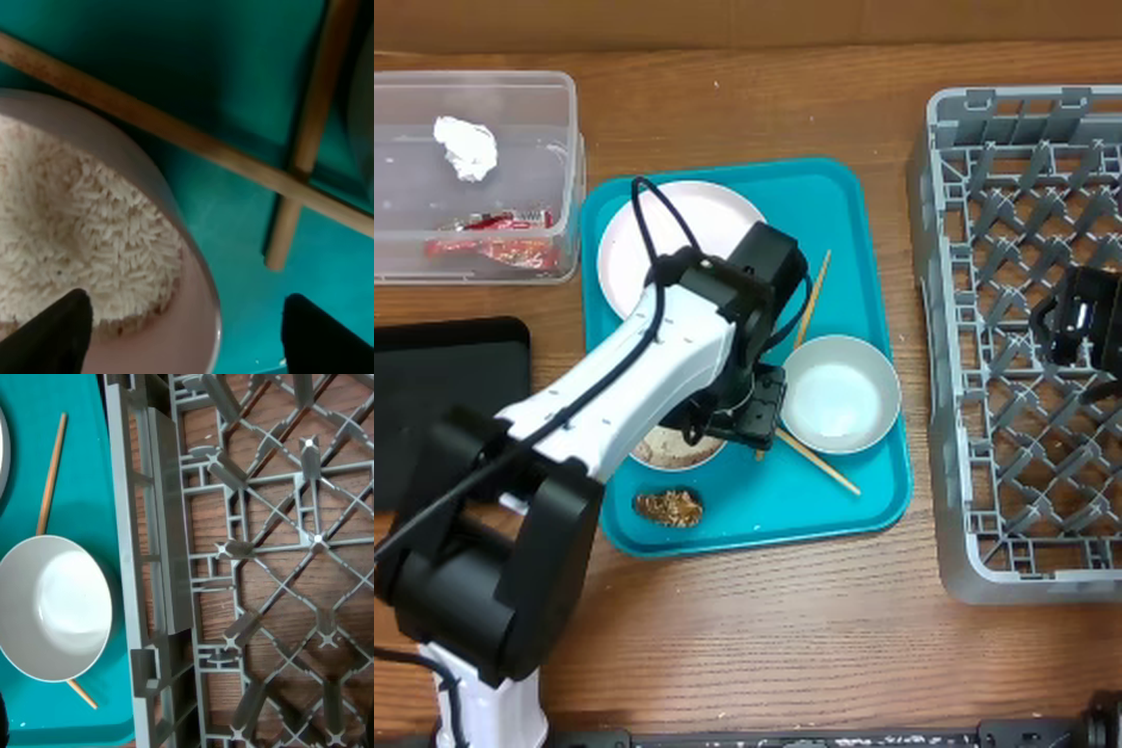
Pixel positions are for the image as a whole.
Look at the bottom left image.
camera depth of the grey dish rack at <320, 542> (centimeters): 27.8
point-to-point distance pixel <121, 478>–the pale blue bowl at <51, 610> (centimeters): 18.3
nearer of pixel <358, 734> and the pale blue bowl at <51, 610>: pixel <358, 734>
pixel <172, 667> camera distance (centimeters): 27.1
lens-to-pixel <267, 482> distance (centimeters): 28.9
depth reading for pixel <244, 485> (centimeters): 28.8
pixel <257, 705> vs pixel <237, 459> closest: pixel <257, 705>
